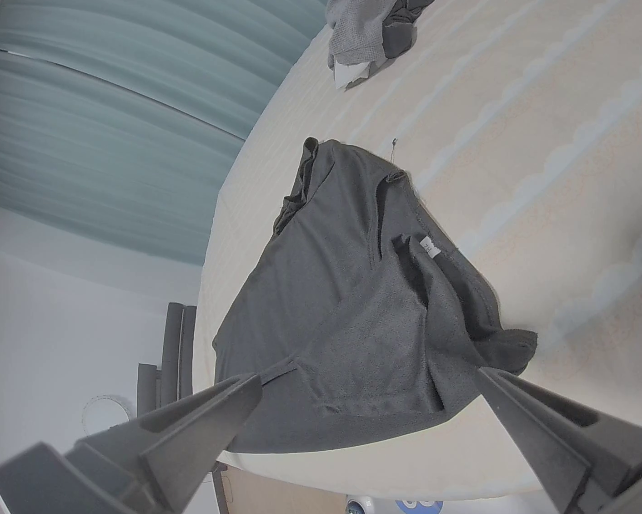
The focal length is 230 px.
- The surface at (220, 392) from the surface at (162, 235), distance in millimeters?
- ~2617 millimetres
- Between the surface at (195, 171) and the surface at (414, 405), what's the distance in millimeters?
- ~2025 millimetres
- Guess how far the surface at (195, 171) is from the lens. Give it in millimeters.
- ~1695 millimetres
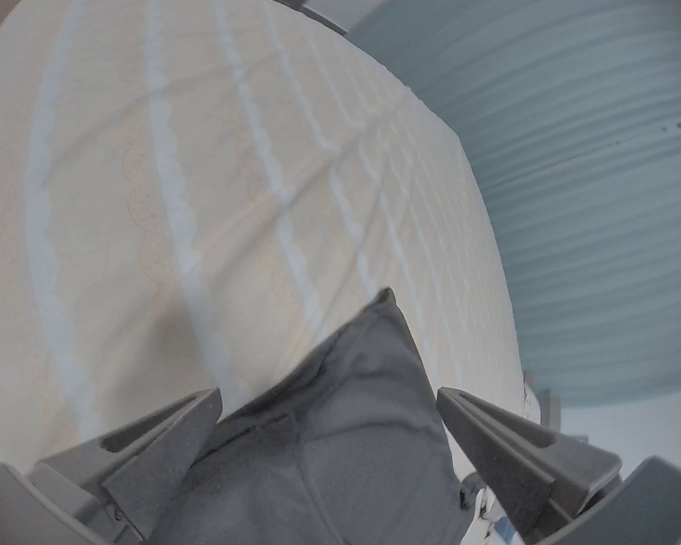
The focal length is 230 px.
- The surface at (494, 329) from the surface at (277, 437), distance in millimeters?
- ~691 millimetres
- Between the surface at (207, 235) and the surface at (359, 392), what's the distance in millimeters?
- ~158 millimetres
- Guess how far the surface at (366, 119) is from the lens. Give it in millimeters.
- ~307 millimetres
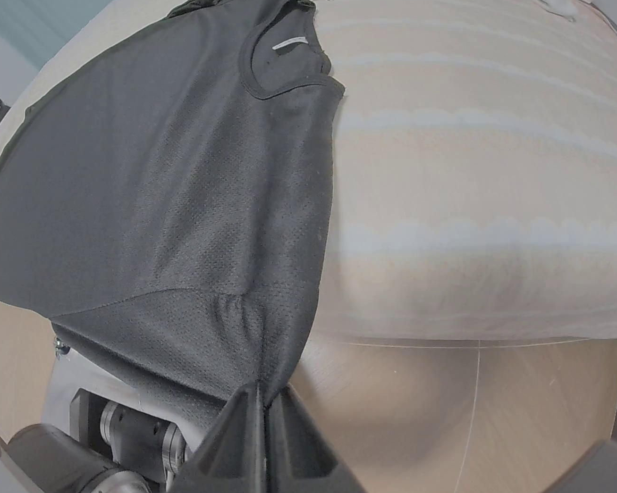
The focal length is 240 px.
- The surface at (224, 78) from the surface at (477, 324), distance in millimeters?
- ~262 millimetres
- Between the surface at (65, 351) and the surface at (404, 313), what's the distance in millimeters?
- ~495 millimetres
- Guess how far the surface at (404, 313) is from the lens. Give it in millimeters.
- ~134 millimetres
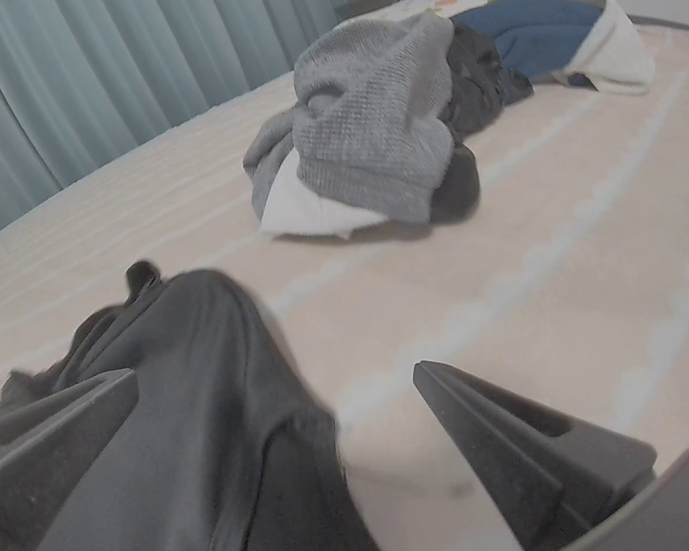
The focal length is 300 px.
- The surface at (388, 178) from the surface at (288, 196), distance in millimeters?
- ~76 millimetres
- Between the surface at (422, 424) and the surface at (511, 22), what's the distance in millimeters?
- ~392 millimetres
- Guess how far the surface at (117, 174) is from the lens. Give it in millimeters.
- ~593 millimetres
